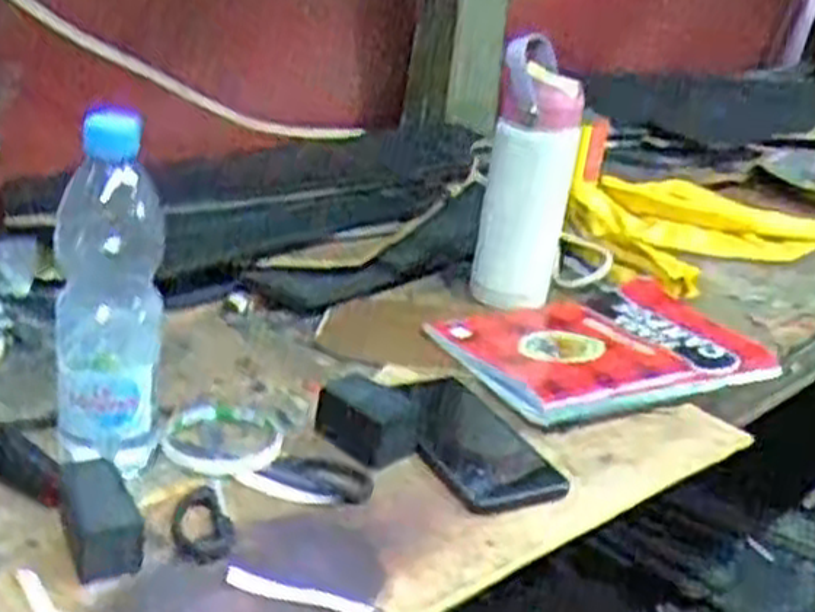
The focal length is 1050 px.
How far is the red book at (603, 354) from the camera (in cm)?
90.9
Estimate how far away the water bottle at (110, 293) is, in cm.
66.4
